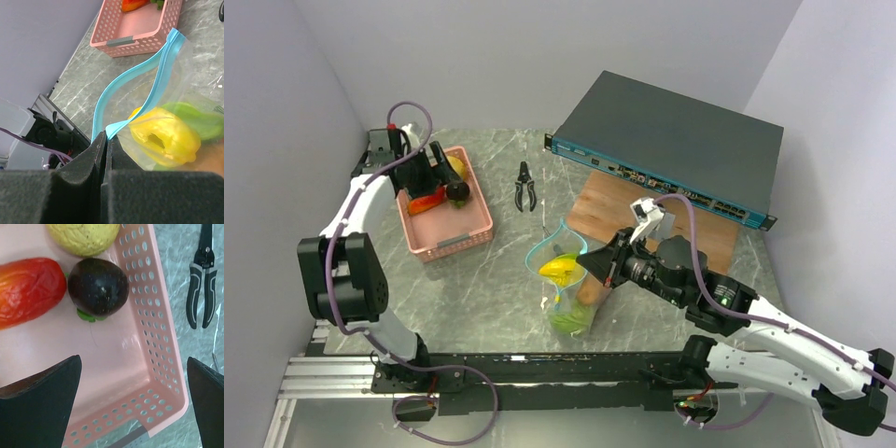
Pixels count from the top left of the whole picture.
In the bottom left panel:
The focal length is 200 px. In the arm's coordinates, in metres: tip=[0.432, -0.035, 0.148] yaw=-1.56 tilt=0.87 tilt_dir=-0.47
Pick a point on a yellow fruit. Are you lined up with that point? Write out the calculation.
Yellow fruit: at (82, 235)
Spot straight below the gripper: (90, 337)
Offset right in the image ≈ -0.022 m
Offset up in the image ≈ 0.102 m
Image right, in the arm's axes = (cos(yaw), sin(yaw)) = (cos(-1.56), sin(-1.56)) = (0.011, -1.000)
Image up, in the arm's axes = (-sin(yaw), cos(yaw)) = (1.000, 0.011)
Move = offset right × image right + offset up × image up = -0.022 × (0.011, -1.000) + 0.102 × (1.000, 0.011) = (0.102, 0.023) m
Target = tip + move = (0.432, -0.035) + (0.102, 0.023) = (0.534, -0.012) m
Distance to move = √(0.102² + 0.023²) = 0.105 m
Lined up (within 0.02 m)? 0.105 ≥ 0.02, so no
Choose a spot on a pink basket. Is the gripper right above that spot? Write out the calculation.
Pink basket: at (149, 317)
Spot straight below the gripper: (90, 337)
Offset right in the image ≈ 0.063 m
Offset up in the image ≈ 0.027 m
Image right, in the arm's axes = (cos(yaw), sin(yaw)) = (cos(-1.56), sin(-1.56)) = (0.011, -1.000)
Image up, in the arm's axes = (-sin(yaw), cos(yaw)) = (1.000, 0.011)
Move = offset right × image right + offset up × image up = 0.063 × (0.011, -1.000) + 0.027 × (1.000, 0.011) = (0.028, -0.063) m
Target = tip + move = (0.432, -0.035) + (0.028, -0.063) = (0.460, -0.098) m
Distance to move = √(0.028² + (-0.063)²) = 0.069 m
Lined up (within 0.02 m)? 0.069 ≥ 0.02, so no
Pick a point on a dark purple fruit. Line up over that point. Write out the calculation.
Dark purple fruit: at (97, 287)
Spot straight below the gripper: (90, 337)
Offset right in the image ≈ -0.006 m (as if seen from straight overhead; perspective puts the point's pixel right of the landing spot)
Offset up in the image ≈ 0.059 m
Image right, in the arm's axes = (cos(yaw), sin(yaw)) = (cos(-1.56), sin(-1.56)) = (0.011, -1.000)
Image up, in the arm's axes = (-sin(yaw), cos(yaw)) = (1.000, 0.011)
Move = offset right × image right + offset up × image up = -0.006 × (0.011, -1.000) + 0.059 × (1.000, 0.011) = (0.059, 0.007) m
Target = tip + move = (0.432, -0.035) + (0.059, 0.007) = (0.491, -0.028) m
Distance to move = √(0.059² + 0.007²) = 0.059 m
Lined up to begin with (within 0.02 m)? 0.059 ≥ 0.02, so no
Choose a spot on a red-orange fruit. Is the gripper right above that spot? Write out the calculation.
Red-orange fruit: at (5, 296)
Spot straight below the gripper: (90, 337)
Offset right in the image ≈ -0.084 m
Offset up in the image ≈ 0.048 m
Image right, in the arm's axes = (cos(yaw), sin(yaw)) = (cos(-1.56), sin(-1.56)) = (0.011, -1.000)
Image up, in the arm's axes = (-sin(yaw), cos(yaw)) = (1.000, 0.011)
Move = offset right × image right + offset up × image up = -0.084 × (0.011, -1.000) + 0.048 × (1.000, 0.011) = (0.047, 0.085) m
Target = tip + move = (0.432, -0.035) + (0.047, 0.085) = (0.479, 0.050) m
Distance to move = √(0.047² + 0.085²) = 0.097 m
Lined up (within 0.02 m)? 0.097 ≥ 0.02, so no
